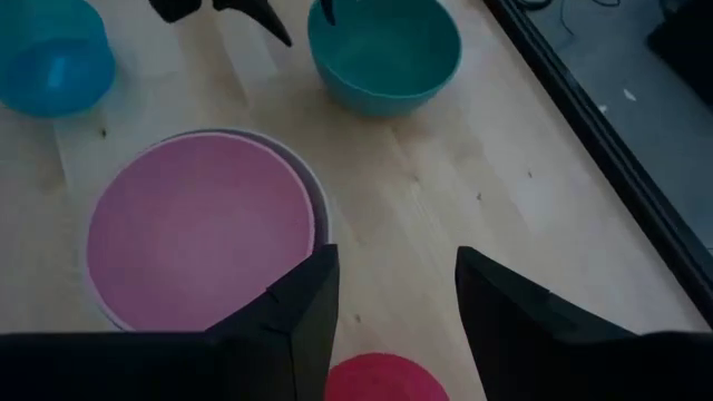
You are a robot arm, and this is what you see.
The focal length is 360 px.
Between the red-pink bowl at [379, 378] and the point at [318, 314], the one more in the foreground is the point at [318, 314].
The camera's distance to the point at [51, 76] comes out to 34.7 cm.
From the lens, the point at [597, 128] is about 42.2 cm away.
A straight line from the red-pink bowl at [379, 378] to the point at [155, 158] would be 24.5 cm long.
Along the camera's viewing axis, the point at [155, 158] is 25.9 cm out.
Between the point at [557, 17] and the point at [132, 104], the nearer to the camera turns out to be the point at [132, 104].
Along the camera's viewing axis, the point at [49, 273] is 29.0 cm out.
